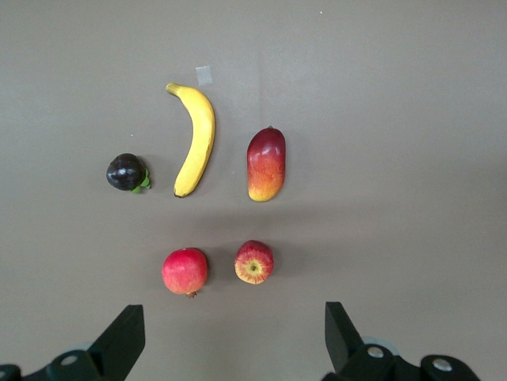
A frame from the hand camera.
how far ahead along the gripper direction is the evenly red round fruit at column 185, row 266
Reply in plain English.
Projected onto the approach axis, the distance from the fingertips to the evenly red round fruit at column 185, row 266 comes to 34 cm.
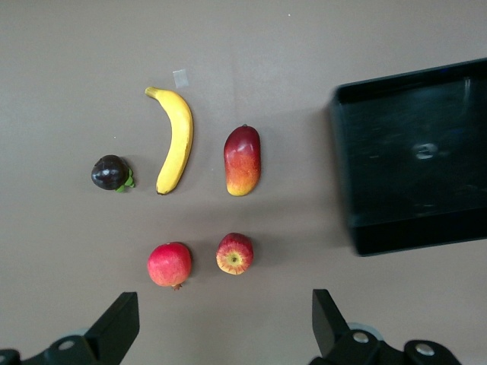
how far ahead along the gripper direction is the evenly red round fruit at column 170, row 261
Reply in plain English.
Projected onto the approach axis, the distance from the fingertips to the evenly red round fruit at column 170, row 261 comes to 35 cm.
